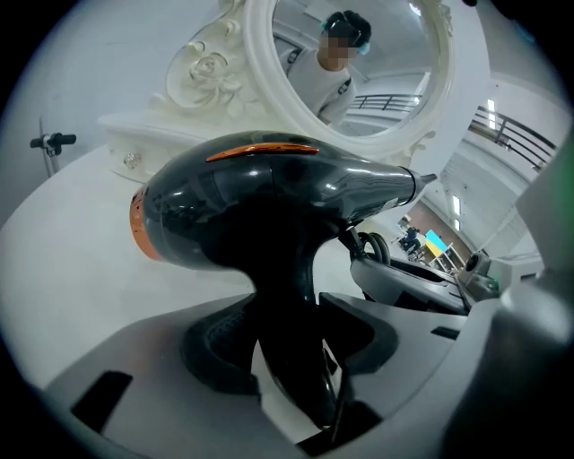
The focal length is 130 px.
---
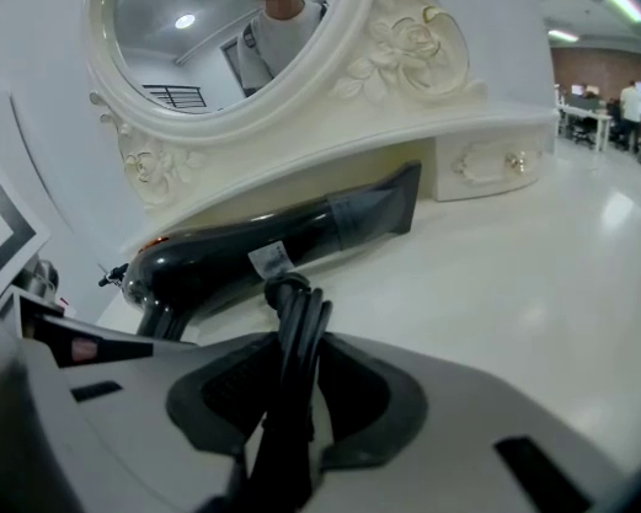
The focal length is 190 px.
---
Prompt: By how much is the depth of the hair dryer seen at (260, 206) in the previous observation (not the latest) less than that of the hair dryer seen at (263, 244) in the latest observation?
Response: 0.048 m.

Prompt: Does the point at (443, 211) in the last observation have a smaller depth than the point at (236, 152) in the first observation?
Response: No.

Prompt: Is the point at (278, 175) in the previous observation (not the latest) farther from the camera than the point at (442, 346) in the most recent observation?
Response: No.

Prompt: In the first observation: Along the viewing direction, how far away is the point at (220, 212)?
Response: 0.071 m.

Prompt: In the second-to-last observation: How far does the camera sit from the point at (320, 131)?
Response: 0.234 m.

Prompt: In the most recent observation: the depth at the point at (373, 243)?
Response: 0.180 m.

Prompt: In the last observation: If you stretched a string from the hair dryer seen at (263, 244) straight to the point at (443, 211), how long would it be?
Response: 0.182 m.

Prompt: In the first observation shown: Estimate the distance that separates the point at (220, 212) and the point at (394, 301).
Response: 0.133 m.

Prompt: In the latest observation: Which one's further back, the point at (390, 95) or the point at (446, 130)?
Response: The point at (390, 95).

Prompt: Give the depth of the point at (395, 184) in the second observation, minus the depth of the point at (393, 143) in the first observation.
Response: -0.145 m.

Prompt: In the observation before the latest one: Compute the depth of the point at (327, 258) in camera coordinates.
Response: 0.237 m.

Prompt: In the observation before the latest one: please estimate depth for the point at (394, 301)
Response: 0.078 m.

